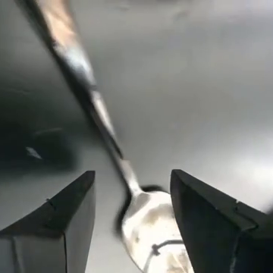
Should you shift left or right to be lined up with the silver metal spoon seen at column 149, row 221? right
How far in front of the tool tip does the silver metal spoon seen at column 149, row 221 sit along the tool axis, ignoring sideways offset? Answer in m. around 0.028 m
